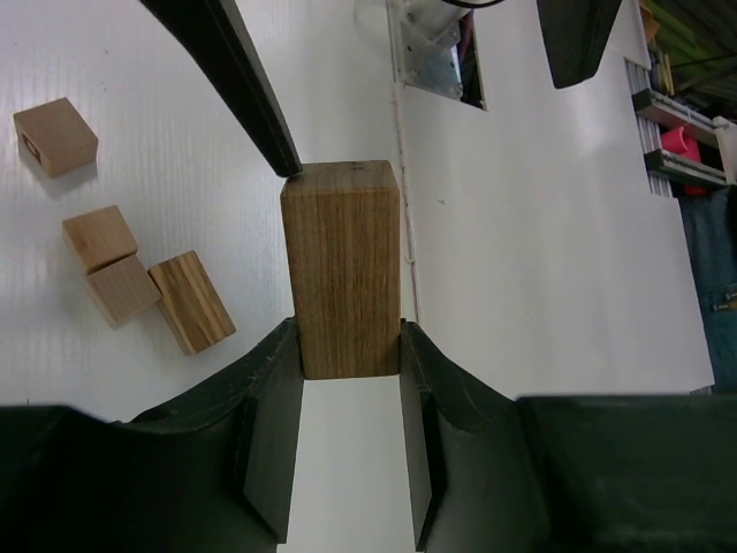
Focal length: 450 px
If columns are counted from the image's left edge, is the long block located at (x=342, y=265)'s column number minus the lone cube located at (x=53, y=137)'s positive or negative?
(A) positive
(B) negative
(A) positive
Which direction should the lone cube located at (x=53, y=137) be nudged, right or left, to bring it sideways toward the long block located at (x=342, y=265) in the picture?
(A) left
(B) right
(B) right
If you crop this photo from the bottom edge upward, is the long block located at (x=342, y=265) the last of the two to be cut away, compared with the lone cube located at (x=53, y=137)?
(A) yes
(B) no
(B) no
